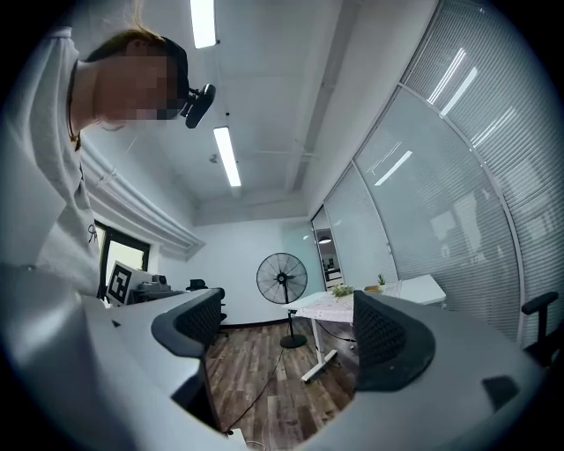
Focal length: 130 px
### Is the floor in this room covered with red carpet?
No, it isn't.

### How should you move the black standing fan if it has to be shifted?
Hold it by its pole and keep it upright, taking care not to snag any cable on the floor.

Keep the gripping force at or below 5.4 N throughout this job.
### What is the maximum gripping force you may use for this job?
5.4 N

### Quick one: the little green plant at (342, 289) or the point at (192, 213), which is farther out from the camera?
The point at (192, 213).

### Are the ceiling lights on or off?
They are on.

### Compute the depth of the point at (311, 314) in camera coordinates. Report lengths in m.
0.85m.

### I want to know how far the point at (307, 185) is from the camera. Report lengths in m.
3.38m.

